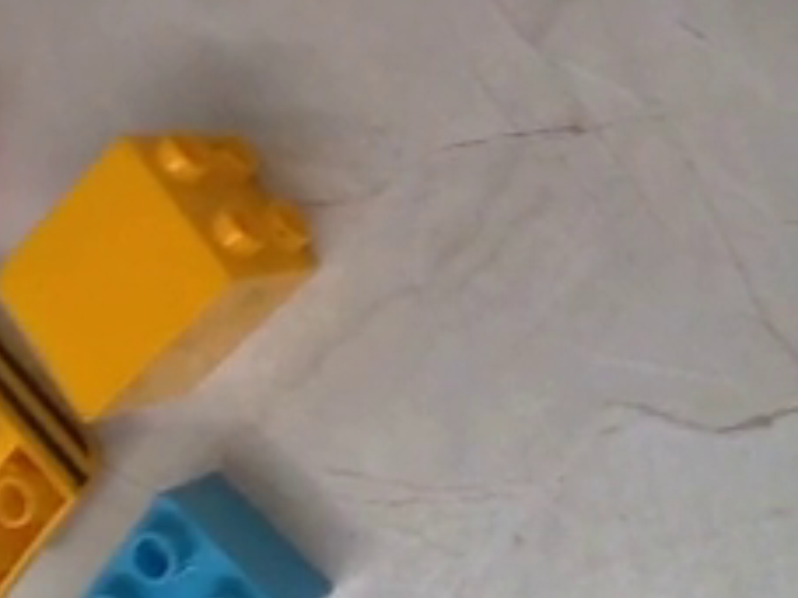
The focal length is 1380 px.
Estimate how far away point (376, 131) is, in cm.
23.8
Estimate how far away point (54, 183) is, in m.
0.270
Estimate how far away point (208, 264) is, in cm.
21.9
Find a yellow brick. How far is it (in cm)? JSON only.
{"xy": [169, 257], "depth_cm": 22.2}
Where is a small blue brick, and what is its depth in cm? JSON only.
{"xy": [208, 589], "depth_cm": 23.8}
